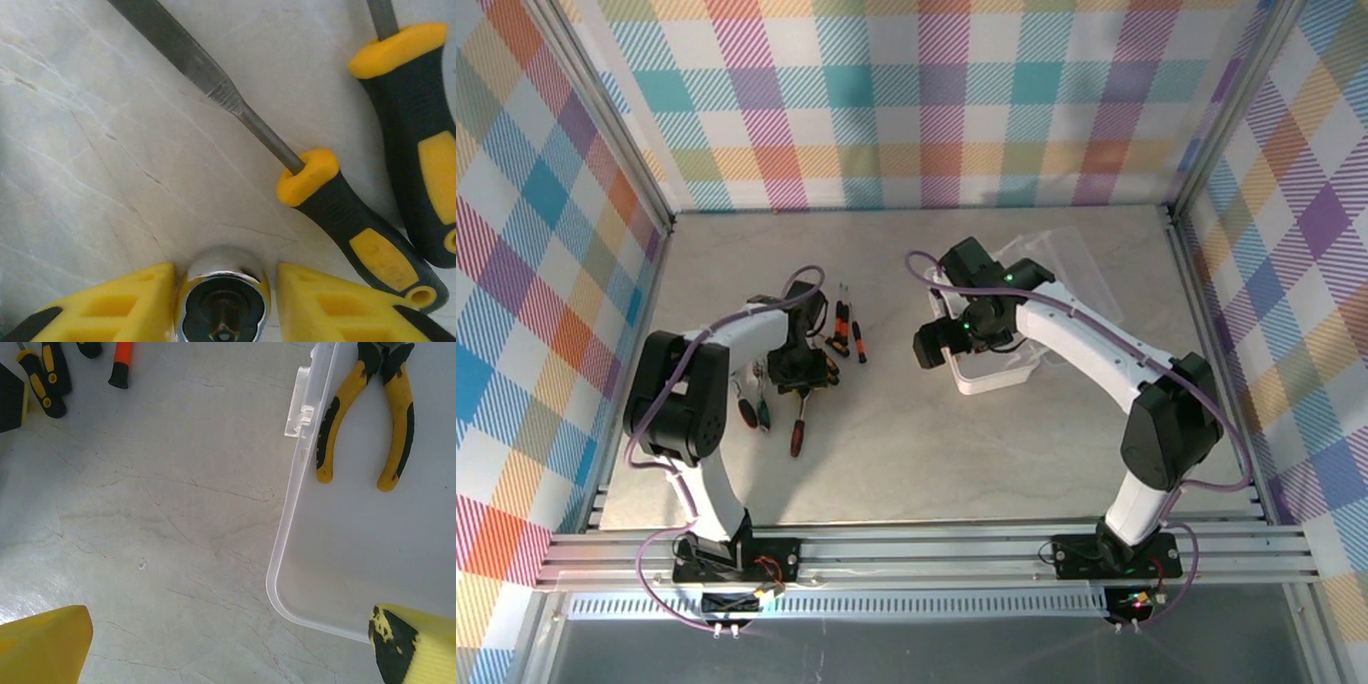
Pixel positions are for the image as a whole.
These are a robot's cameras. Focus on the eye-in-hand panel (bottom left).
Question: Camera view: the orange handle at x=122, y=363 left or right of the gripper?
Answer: Easy: left.

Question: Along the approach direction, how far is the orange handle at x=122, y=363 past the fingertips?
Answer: Close to 187 mm.

